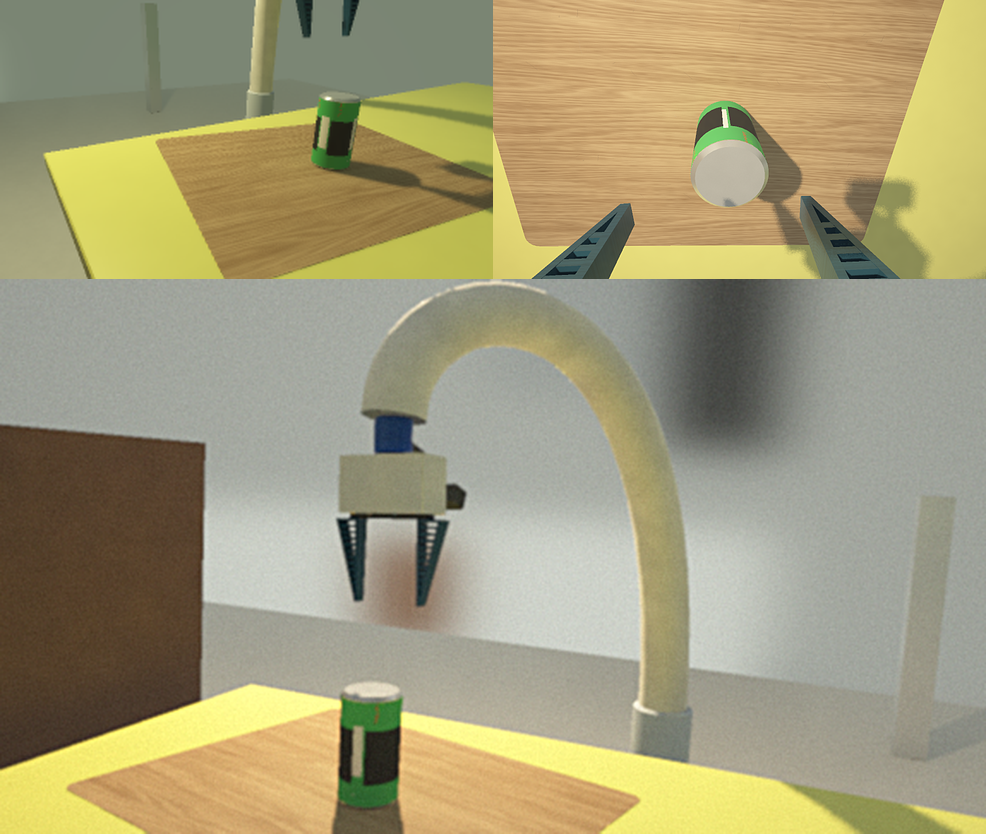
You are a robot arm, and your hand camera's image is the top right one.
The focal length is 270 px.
The can at (727, 156) — depth in m?
0.219
From the camera, how far is pixel (536, 137) in m?
0.324
Depth estimate for pixel (620, 12), please. [m]
0.279
Need depth of pixel (679, 223) from the camera. [m]
0.393
Range to pixel (497, 42) in m?
0.280
